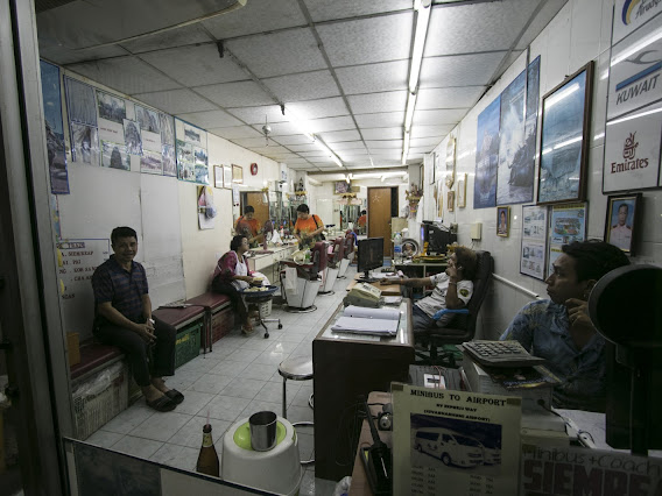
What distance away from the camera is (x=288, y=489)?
1435mm

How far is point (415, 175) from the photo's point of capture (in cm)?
904

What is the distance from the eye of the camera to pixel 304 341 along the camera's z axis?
4.11 metres

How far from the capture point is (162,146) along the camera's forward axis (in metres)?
3.90

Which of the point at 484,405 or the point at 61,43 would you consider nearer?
the point at 484,405

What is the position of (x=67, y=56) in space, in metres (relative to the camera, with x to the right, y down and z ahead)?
(-2.25, -1.63, 2.51)

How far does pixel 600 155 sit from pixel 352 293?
1.74 metres

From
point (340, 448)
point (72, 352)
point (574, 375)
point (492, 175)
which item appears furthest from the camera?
point (492, 175)

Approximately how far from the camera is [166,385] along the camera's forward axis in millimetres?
2937

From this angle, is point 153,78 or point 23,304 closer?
point 23,304

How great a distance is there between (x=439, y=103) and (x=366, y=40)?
191 centimetres

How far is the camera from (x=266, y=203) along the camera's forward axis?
6.96m

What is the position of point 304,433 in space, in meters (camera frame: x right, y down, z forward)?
(-0.21, 1.44, 2.38)

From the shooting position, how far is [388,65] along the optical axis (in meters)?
2.96

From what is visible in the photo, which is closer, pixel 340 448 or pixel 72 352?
pixel 340 448

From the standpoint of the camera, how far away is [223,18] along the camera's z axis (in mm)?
2111

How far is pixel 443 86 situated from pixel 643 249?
2708 millimetres

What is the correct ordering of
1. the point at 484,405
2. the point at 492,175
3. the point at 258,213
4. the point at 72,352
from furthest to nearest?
the point at 258,213
the point at 492,175
the point at 72,352
the point at 484,405

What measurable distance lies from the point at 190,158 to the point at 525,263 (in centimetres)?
434

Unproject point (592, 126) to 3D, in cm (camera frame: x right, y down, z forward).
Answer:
(153, -71, 188)

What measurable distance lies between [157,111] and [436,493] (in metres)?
4.61

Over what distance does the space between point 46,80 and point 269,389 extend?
11.1 ft

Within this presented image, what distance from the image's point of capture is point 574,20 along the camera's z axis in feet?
6.78
